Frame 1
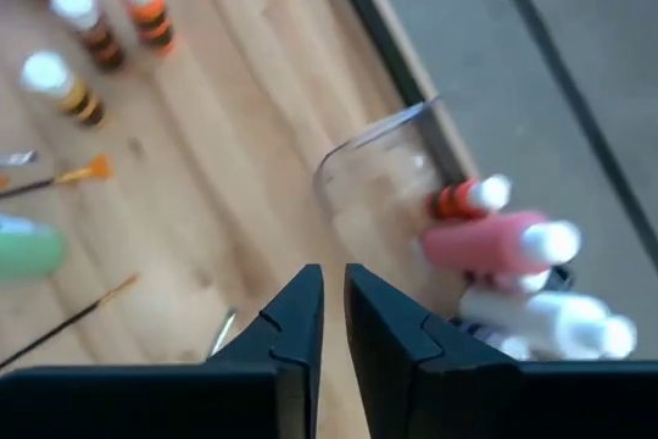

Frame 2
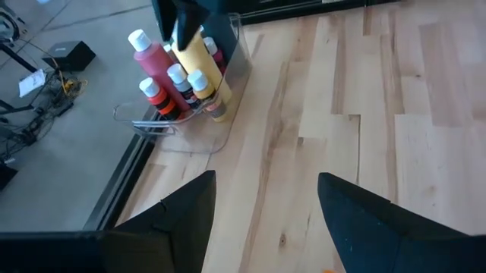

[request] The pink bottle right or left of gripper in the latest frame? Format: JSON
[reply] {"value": "left"}
